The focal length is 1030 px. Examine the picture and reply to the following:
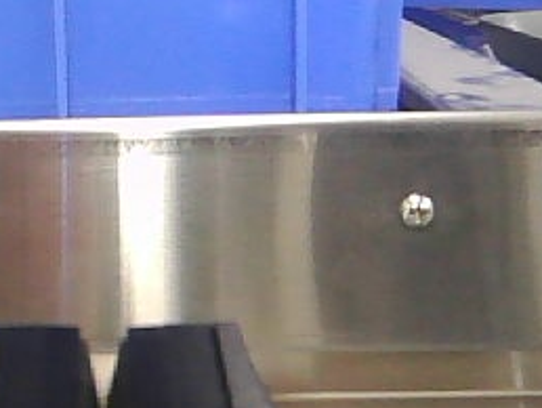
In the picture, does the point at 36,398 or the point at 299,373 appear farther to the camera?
the point at 299,373

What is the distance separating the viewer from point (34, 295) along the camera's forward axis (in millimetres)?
275

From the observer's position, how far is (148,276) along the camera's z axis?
28.0 centimetres

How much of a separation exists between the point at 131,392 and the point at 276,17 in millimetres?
203

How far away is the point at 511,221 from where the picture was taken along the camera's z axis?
290 mm

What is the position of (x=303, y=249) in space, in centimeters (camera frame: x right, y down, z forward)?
(0.8, 1.2, 28.6)

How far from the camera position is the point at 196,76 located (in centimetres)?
28.9

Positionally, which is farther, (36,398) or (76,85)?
(76,85)

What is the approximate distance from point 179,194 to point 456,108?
0.260ft

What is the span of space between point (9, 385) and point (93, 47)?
0.632 feet

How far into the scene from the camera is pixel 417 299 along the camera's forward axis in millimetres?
291

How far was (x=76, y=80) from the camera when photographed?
28.3cm

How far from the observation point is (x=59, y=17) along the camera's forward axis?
0.28 meters

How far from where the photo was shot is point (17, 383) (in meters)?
0.10

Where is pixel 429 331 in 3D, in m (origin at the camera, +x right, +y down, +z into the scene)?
(0.041, 0.033, 0.294)

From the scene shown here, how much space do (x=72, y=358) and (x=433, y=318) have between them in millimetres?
199

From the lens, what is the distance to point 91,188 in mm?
277

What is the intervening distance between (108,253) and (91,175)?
0.02 metres

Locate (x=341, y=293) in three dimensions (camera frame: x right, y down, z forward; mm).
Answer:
(18, 23, 288)

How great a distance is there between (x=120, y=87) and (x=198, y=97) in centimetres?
2.2

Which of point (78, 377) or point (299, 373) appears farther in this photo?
point (299, 373)
